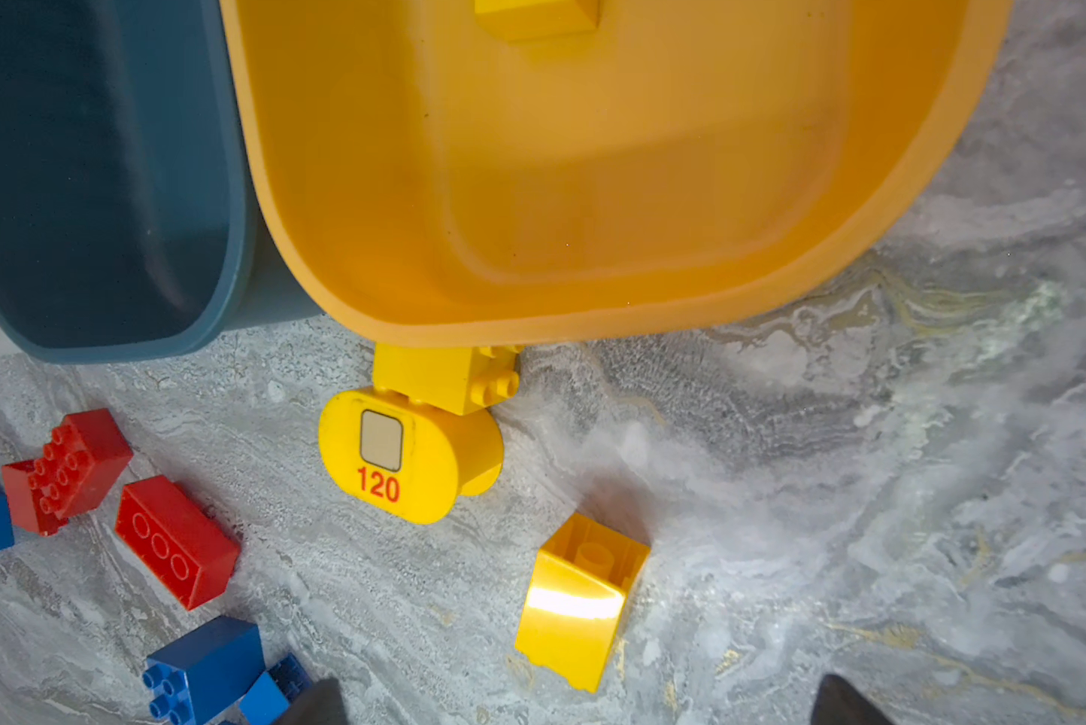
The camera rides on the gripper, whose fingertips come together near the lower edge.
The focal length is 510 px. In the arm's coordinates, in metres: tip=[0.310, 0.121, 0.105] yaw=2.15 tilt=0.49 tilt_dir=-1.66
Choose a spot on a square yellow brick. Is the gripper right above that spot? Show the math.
Square yellow brick: at (588, 562)
Where the gripper would land: (671, 523)
Error right in the picture ≈ -0.022 m
Error up in the picture ≈ -0.006 m
Picture right, in the arm's axes = (cos(yaw), sin(yaw)) = (cos(2.15), sin(2.15)) = (-0.547, 0.837)
Picture up, in the arm's axes = (-sin(yaw), cos(yaw)) = (-0.837, -0.547)
Move = error right × picture right + error up × picture up = -0.022 × (-0.547, 0.837) + (-0.006) × (-0.837, -0.547) = (0.017, -0.015) m
Goal = tip + move = (0.310, 0.121) + (0.017, -0.015) = (0.327, 0.106) m
Distance to move = √(0.017² + (-0.015)²) = 0.023 m
Lined up (within 0.02 m)? 0.023 ≥ 0.02, so no
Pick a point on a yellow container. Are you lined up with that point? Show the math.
Yellow container: at (638, 175)
Where the gripper would land: (671, 523)
Error right in the picture ≈ -0.013 m
Error up in the picture ≈ 0.109 m
Picture right, in the arm's axes = (cos(yaw), sin(yaw)) = (cos(2.15), sin(2.15)) = (-0.547, 0.837)
Picture up, in the arm's axes = (-sin(yaw), cos(yaw)) = (-0.837, -0.547)
Move = error right × picture right + error up × picture up = -0.013 × (-0.547, 0.837) + 0.109 × (-0.837, -0.547) = (-0.084, -0.071) m
Goal = tip + move = (0.310, 0.121) + (-0.084, -0.071) = (0.226, 0.050) m
Distance to move = √((-0.084)² + (-0.071)²) = 0.110 m
Lined up (within 0.02 m)? 0.110 ≥ 0.02, so no
